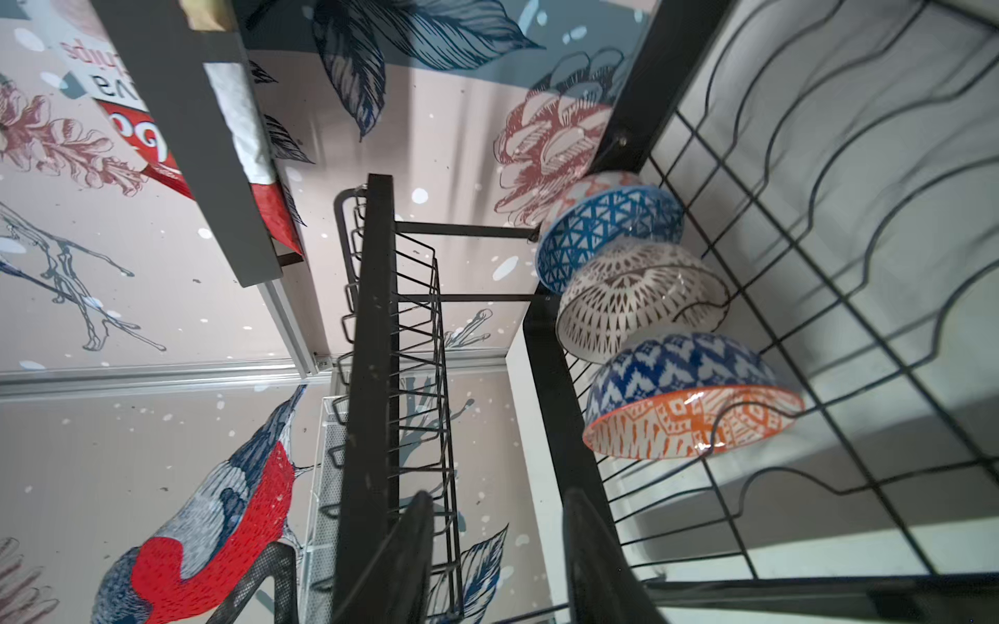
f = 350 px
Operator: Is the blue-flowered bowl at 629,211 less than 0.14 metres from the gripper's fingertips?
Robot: No.
